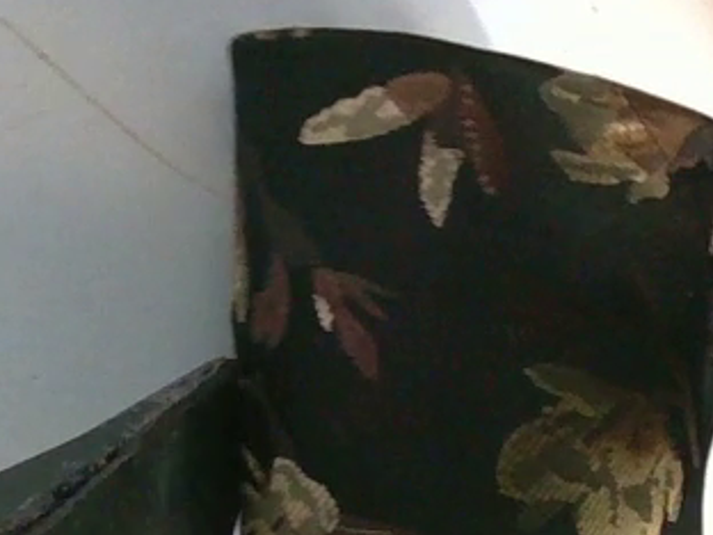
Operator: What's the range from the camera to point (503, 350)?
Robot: Somewhere near 12.5 cm.
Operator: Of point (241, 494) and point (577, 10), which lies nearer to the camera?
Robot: Point (241, 494) is the nearer one.
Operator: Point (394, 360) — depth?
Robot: 12.5 cm, roughly.
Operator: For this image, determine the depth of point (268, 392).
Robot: Approximately 13.2 cm.
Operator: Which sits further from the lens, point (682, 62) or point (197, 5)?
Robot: Point (682, 62) sits farther back.
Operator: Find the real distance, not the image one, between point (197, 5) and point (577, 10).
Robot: ~8.6 cm
